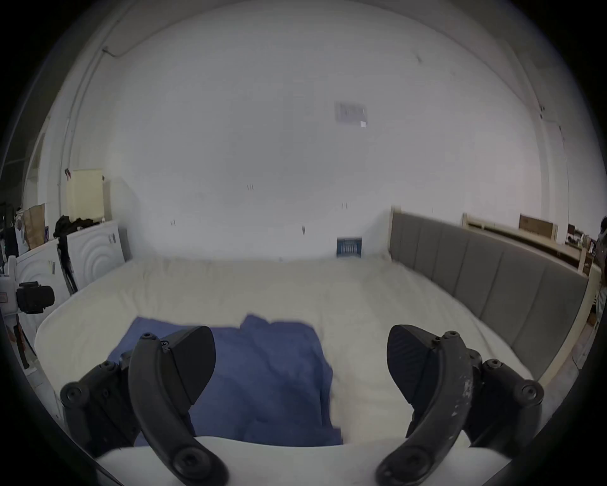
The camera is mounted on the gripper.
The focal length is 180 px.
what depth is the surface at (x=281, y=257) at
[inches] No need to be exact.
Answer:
About 48 in.
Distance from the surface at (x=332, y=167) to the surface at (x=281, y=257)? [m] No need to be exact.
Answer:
About 0.69 m apart.
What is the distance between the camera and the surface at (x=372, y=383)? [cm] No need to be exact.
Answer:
31 cm from the camera.
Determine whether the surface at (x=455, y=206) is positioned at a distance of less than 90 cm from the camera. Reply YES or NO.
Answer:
NO
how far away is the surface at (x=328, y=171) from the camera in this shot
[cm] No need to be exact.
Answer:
Looks like 109 cm.
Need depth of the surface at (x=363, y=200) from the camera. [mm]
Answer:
Depth: 1139 mm.
